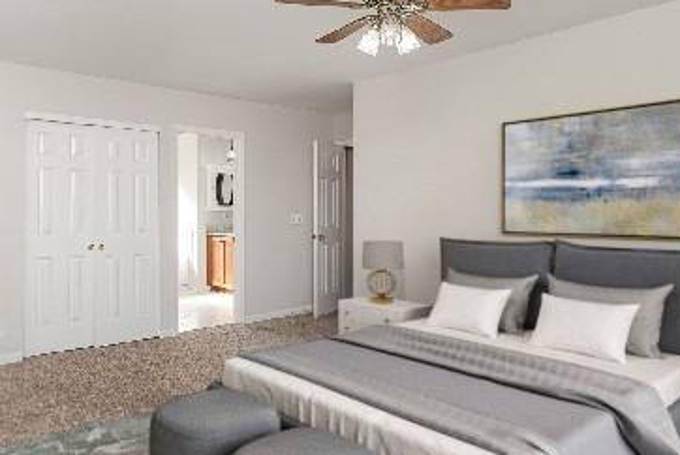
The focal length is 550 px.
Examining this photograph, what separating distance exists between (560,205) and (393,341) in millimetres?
1664

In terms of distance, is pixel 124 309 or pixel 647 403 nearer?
pixel 647 403

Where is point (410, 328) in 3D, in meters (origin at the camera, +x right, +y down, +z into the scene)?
(0.45, 0.65, 3.57)

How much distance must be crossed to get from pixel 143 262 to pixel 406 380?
12.1 feet

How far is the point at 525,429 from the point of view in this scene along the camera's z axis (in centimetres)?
199

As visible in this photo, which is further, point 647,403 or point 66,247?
point 66,247

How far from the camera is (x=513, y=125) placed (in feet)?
13.8

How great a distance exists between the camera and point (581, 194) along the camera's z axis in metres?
3.85

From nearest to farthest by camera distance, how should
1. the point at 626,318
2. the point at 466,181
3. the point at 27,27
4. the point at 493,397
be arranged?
the point at 493,397, the point at 626,318, the point at 27,27, the point at 466,181

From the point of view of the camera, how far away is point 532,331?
3.58 meters

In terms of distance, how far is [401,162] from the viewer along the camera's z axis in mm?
5009

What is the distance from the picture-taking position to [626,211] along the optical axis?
11.9ft

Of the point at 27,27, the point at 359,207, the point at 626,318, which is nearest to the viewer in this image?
the point at 626,318

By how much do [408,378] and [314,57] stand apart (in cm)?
291

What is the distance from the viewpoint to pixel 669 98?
348 cm

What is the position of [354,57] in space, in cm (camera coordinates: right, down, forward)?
(11, -140, 456)

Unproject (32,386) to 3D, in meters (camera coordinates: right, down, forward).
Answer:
(-2.23, 1.15, 3.90)

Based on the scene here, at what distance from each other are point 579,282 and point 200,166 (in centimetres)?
657

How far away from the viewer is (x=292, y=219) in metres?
6.61

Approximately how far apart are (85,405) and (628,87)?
4.11m

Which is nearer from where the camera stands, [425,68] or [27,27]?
[27,27]

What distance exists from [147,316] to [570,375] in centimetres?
417

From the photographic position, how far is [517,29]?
12.9 ft
